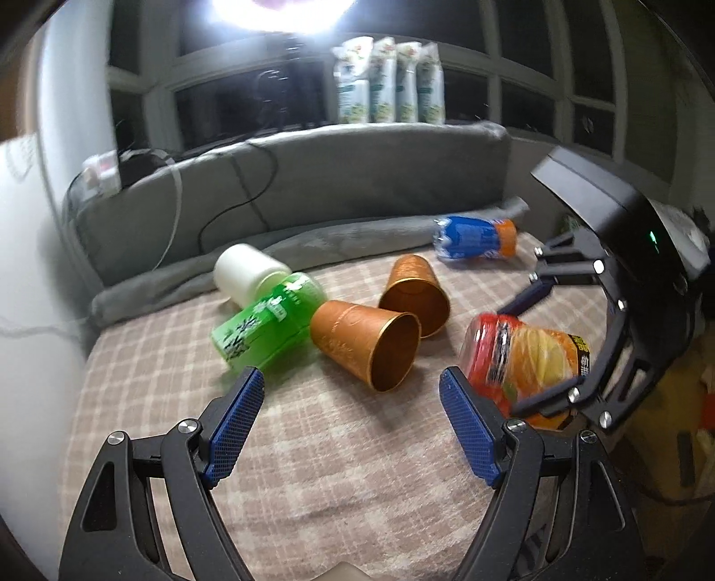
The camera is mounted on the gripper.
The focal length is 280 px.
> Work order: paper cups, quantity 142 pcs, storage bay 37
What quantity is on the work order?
142 pcs
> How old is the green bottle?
Can't tell from the photo.
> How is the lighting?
A bright lamp at the top glares strongly, while the windows behind it are dark.
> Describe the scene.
Several cups and bottles lie on a surface covered with a checked cloth, with black gripper jaws with blue pads in the foreground. Another black gripper reaches in from the right towards a red and orange container. Behind them are grey fabric, dark windows and a row of upright packets.
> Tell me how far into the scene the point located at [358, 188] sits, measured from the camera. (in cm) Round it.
Estimated at 41cm.
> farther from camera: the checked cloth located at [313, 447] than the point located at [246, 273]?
no
